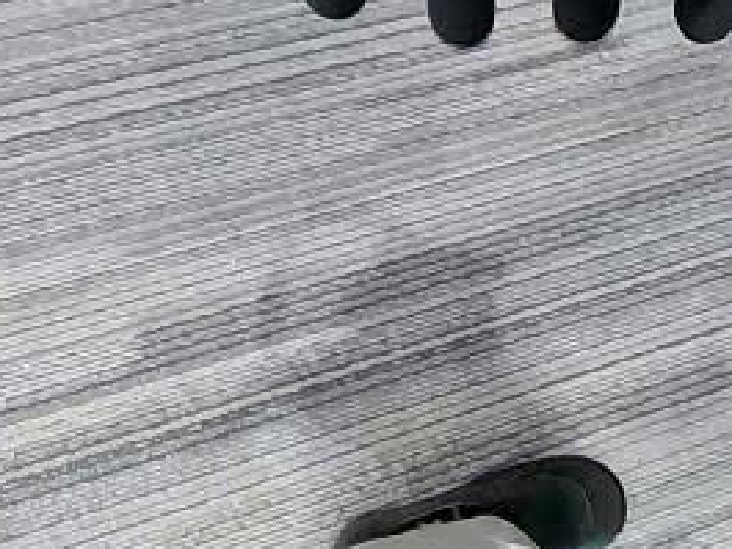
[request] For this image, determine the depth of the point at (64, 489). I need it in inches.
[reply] 21.7in
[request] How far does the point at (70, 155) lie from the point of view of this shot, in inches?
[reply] 23.0in
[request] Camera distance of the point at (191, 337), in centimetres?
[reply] 56.4cm
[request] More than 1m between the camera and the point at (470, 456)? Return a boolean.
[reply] False
